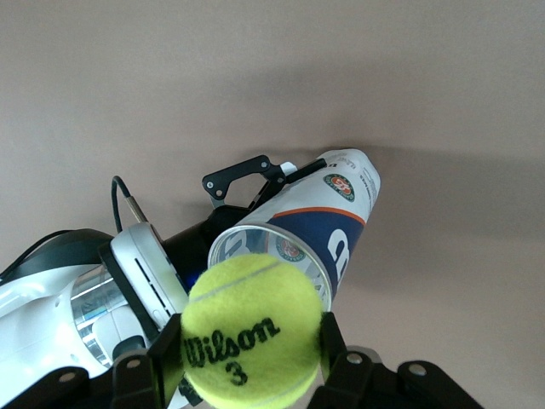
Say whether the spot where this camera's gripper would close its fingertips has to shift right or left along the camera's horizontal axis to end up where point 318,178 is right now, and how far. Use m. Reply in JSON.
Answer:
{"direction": "right", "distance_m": 0.044}

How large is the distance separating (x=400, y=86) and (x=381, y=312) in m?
0.275

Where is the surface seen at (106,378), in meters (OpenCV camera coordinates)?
(-0.057, 0.059, 0.111)

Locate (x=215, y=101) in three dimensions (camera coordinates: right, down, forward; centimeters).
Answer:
(-6.9, -12.1, 38.5)

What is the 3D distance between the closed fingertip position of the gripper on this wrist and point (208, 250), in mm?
100

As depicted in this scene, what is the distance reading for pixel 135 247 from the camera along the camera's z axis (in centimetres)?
21.6

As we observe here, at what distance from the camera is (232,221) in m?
0.266

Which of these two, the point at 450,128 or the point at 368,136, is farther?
the point at 368,136

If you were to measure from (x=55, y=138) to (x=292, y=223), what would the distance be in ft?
1.611

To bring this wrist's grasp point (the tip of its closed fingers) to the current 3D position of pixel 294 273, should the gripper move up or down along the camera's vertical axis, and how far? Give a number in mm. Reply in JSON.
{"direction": "up", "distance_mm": 30}

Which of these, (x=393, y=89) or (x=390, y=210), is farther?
(x=390, y=210)

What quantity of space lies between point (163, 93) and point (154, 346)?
355mm

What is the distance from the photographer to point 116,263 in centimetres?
21.5

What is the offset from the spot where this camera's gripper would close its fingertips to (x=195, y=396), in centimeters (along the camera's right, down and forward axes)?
(-4.6, 7.7, 7.0)

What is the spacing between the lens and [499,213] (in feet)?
1.027

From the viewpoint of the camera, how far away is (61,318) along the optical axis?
0.230 m

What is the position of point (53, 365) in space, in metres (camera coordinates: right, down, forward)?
(-0.154, 0.111, 0.227)

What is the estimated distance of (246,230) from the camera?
0.194 metres

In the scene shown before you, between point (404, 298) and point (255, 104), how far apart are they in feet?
0.951

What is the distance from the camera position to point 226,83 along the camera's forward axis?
369 millimetres

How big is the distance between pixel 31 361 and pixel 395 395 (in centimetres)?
24.4

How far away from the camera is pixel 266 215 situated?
0.661 ft

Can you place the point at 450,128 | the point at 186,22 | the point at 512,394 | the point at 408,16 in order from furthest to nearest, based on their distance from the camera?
the point at 512,394 → the point at 186,22 → the point at 450,128 → the point at 408,16

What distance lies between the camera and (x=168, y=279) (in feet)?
0.711

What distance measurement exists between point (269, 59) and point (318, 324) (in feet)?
0.933

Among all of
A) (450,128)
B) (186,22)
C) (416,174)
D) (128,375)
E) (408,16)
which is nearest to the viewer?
(128,375)

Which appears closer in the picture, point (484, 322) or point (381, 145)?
point (381, 145)
